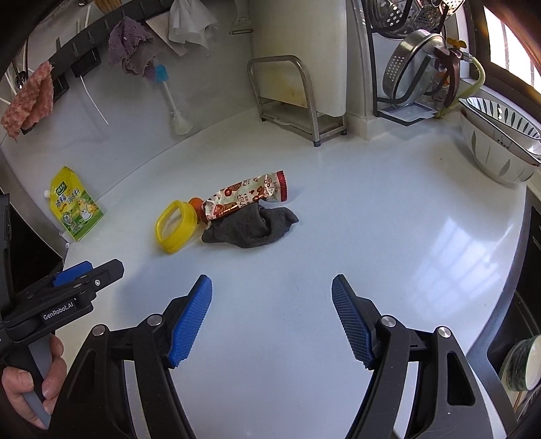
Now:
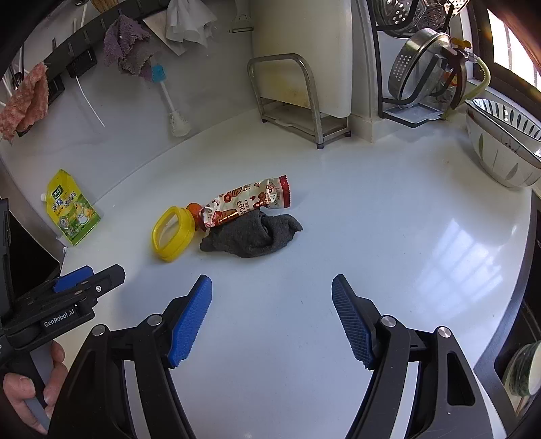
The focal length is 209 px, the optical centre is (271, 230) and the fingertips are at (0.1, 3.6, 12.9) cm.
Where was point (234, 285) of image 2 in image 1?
[234, 277]
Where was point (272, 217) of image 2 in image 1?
[270, 210]
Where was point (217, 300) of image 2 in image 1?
[218, 295]
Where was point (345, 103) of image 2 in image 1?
[340, 102]
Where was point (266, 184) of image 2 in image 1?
[264, 178]
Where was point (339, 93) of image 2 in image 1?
[334, 93]
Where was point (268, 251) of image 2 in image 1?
[266, 241]
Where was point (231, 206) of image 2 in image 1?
[231, 199]
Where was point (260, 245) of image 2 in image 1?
[258, 235]
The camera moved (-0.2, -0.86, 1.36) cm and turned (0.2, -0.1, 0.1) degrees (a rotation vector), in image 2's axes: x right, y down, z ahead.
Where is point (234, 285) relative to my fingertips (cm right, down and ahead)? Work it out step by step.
In image 1: (234, 277)
Lens distortion: small
Without the rotation = (234, 277) rotated by (-0.2, 0.1, -0.1) degrees = (234, 278)
Shift in y = 278 - 285 = -7 px, too small to triangulate
Depth by eye ≈ 20.8 cm
Right of the camera ≈ -3.8 cm
Down from the camera ≈ 5.7 cm
Offset = (right, down, depth) - fingertips = (-3.8, 5.7, 20.8) - (0.1, 3.6, 12.9) = (-3.9, 2.1, 7.9) cm
Would closing now pinch that exact spot? no
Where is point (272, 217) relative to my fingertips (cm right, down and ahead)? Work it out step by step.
In image 1: (270, 210)
Lens distortion: small
Without the rotation = (270, 210) rotated by (-0.2, 0.1, -0.1) degrees = (270, 211)
Shift in y = 211 - 217 = -6 px, too small to triangulate
Depth by eye ≈ 21.4 cm
Right of the camera = (x - centre x) × depth / focal length = (272 - 271) × 21.4 / 209 = 0.1 cm
Down from the camera = (y - centre y) × depth / focal length = (217 - 230) × 21.4 / 209 = -1.3 cm
Offset = (right, down, depth) - fingertips = (0.1, -1.3, 21.4) - (0.1, 3.6, 12.9) = (0.0, -4.9, 8.5) cm
Would closing now pinch that exact spot? no
